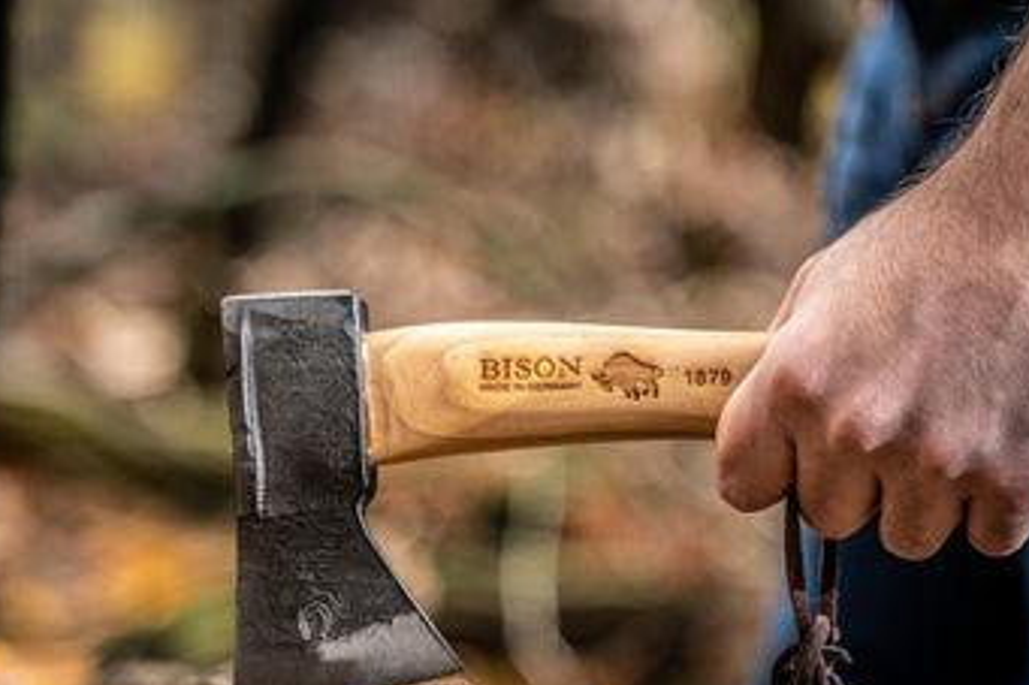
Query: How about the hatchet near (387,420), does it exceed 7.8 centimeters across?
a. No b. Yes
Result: b.
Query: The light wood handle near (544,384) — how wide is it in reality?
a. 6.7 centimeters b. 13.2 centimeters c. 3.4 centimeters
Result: c.
